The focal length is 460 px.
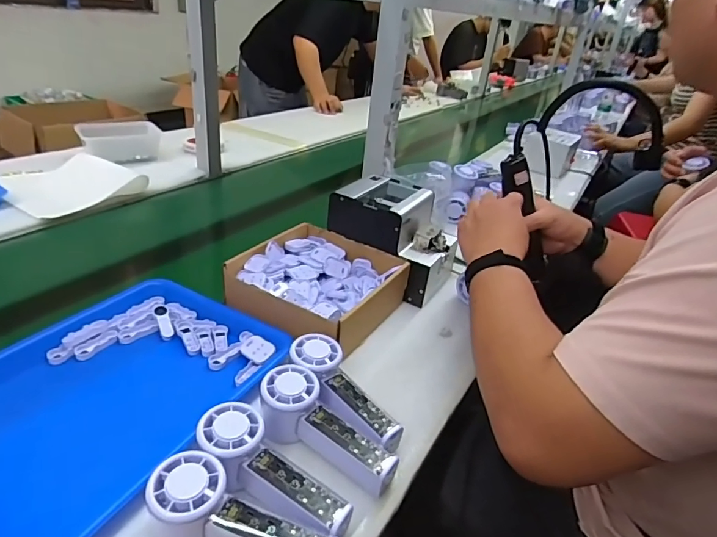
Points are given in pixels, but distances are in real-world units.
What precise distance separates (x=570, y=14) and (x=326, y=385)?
2.216m

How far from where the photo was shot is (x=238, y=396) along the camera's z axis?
1.620 feet

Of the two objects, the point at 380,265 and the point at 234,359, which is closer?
the point at 234,359

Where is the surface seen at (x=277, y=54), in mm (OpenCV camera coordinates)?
(-367, -974, 2074)

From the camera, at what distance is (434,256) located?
696 millimetres

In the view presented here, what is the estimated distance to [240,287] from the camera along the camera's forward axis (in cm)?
62.3

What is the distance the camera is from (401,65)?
0.761m

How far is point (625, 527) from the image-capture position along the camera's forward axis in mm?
471

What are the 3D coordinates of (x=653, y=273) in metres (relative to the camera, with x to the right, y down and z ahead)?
(0.227, 0.004, 0.347)

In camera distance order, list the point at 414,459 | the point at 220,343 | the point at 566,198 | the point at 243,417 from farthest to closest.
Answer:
the point at 566,198 > the point at 220,343 > the point at 414,459 > the point at 243,417

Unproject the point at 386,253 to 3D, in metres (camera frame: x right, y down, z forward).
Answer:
(0.043, -0.023, 0.690)

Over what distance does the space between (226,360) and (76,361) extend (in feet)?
0.555

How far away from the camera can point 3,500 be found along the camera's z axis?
1.264ft

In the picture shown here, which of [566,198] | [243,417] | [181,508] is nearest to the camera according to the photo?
[181,508]

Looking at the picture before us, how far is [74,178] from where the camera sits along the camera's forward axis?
93.9cm

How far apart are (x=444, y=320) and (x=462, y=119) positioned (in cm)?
231.1

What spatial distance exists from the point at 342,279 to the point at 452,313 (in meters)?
0.174

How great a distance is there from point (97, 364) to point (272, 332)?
203 mm

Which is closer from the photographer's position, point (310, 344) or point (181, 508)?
point (181, 508)

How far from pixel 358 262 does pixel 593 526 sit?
0.444 meters

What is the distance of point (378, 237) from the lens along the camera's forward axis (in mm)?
691

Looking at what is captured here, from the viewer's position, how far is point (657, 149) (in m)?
1.273

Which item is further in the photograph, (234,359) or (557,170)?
(557,170)
